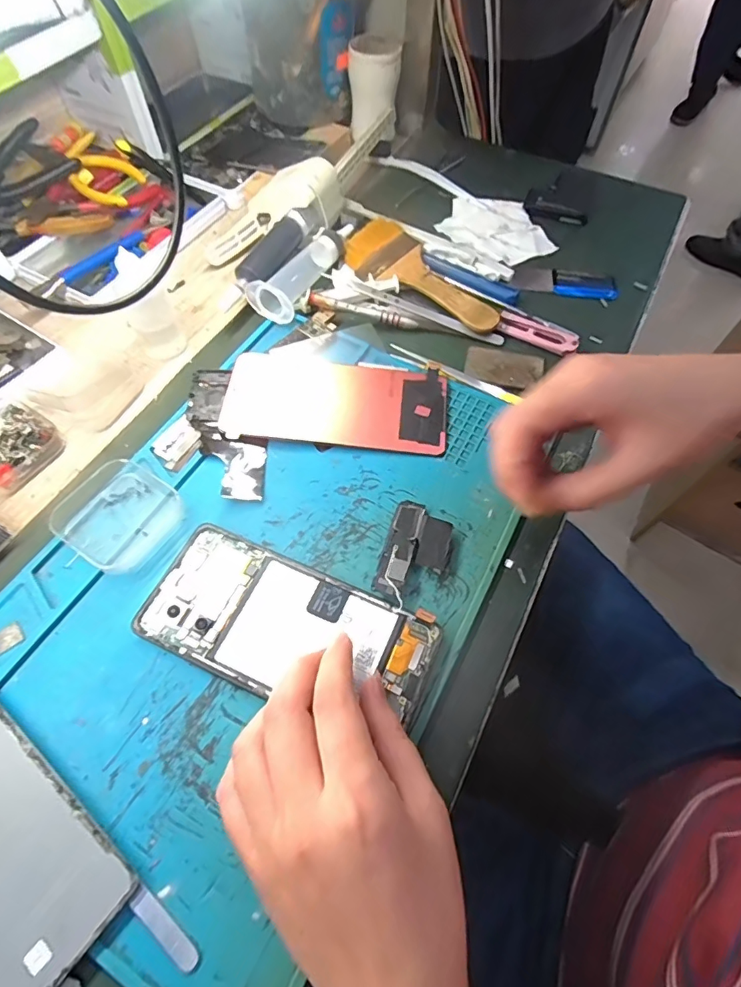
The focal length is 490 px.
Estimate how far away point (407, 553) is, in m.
0.295
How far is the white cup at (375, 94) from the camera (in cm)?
52.4
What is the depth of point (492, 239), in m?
0.460
